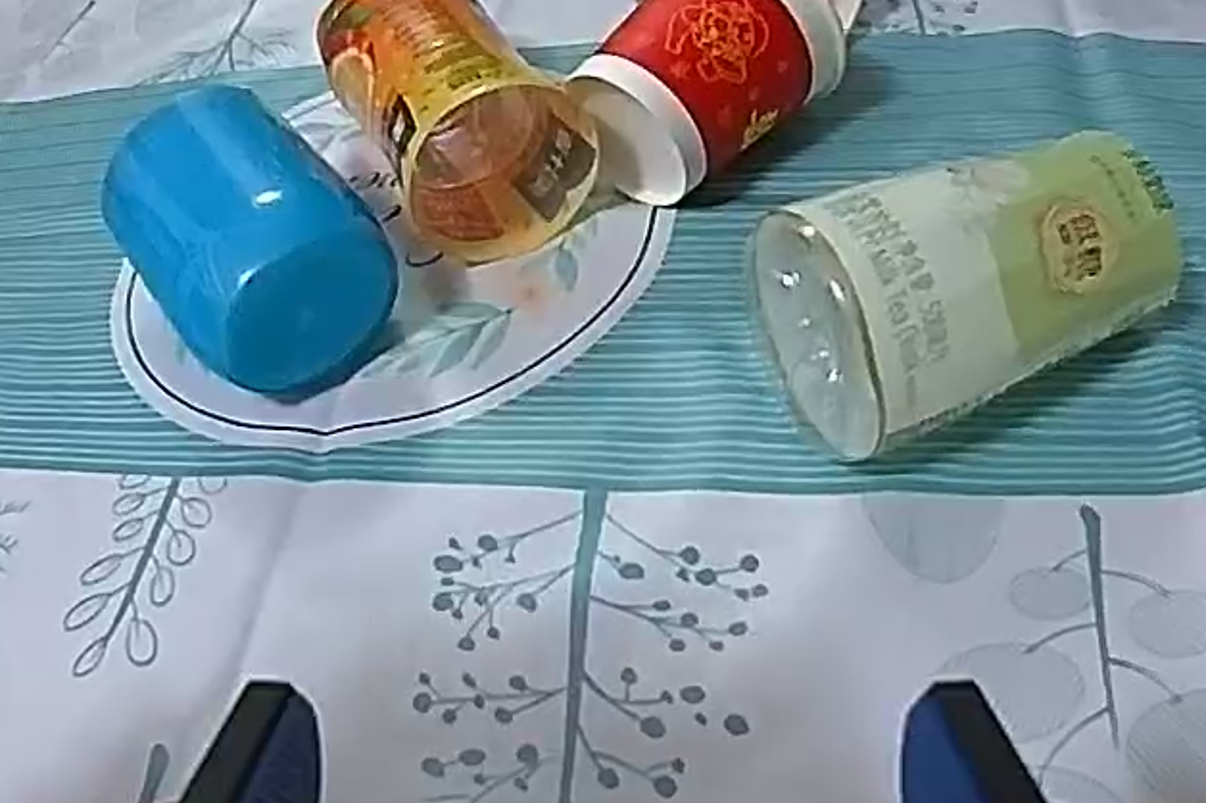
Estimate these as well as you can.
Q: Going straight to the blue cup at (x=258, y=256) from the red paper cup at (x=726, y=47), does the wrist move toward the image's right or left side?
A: left
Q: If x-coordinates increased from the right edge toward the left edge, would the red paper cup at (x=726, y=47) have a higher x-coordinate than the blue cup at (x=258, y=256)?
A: no
